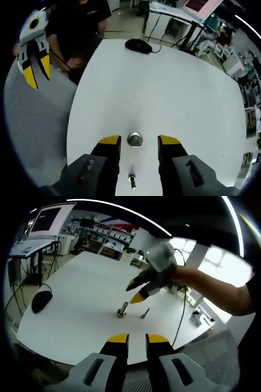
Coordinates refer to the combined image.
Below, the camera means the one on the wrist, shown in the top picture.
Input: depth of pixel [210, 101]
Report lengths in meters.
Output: 0.257
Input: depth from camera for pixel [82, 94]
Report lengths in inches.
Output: 9.6
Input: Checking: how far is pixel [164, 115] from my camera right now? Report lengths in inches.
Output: 9.2
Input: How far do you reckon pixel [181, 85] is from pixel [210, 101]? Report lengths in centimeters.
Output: 16.8
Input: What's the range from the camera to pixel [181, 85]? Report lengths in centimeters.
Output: 27.3
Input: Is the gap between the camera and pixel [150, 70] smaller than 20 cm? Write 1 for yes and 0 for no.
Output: 0
